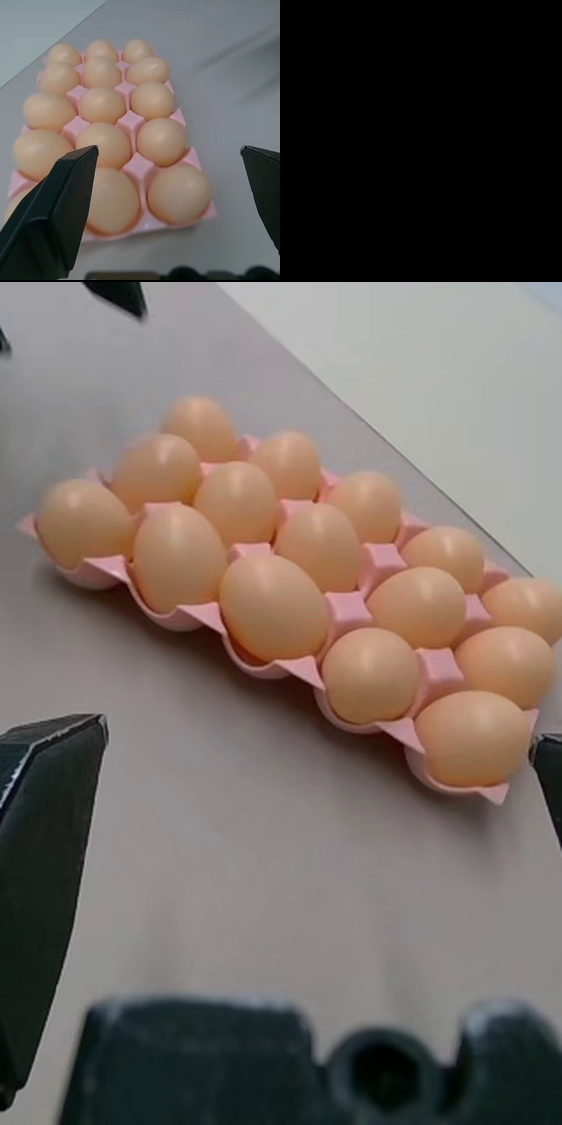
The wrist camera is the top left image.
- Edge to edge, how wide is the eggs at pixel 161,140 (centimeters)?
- 3.9 cm
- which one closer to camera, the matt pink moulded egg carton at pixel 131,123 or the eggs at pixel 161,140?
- the eggs
